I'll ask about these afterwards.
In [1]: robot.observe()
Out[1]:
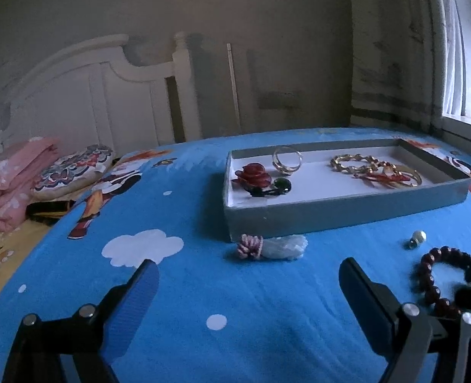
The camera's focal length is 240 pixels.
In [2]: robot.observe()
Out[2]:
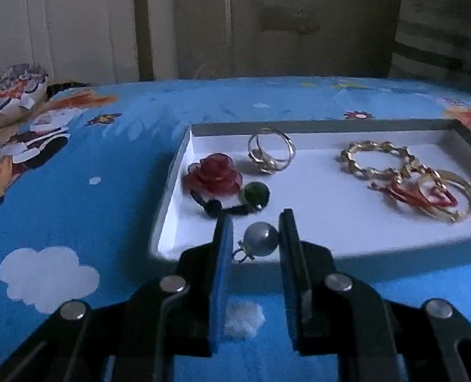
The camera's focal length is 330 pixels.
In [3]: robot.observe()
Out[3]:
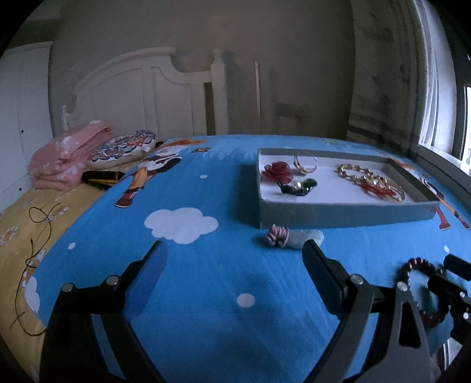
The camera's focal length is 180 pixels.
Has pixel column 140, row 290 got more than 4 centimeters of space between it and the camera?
yes
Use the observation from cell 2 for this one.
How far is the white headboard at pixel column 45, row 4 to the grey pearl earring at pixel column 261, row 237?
112.5 centimeters
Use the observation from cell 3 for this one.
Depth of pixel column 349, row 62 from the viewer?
67.5 centimeters
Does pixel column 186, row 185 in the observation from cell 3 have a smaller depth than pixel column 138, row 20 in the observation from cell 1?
yes
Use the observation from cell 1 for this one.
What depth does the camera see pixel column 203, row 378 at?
9.4 centimeters
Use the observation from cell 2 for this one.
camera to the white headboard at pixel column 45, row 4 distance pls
81.7 centimeters
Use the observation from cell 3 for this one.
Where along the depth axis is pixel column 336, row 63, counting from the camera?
69.9 centimeters
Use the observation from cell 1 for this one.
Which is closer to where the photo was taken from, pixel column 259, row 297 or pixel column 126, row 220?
pixel column 259, row 297
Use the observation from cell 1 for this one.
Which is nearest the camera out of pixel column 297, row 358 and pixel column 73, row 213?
pixel column 297, row 358
